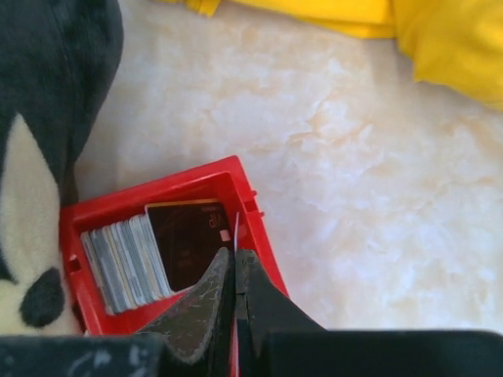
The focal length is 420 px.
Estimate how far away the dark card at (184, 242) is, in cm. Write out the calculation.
Physical size ≈ 4.9 cm
Opposite edges: (159, 250), (229, 229)
Size in the image = √((229 − 159)² + (250 − 229)²) = 73 px
Depth = focal length × physical size ÷ size in the image = 420 × 4.9 ÷ 73 = 28.2 cm
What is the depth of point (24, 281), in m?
0.21
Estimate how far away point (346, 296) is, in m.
0.35
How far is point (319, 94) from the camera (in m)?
0.38
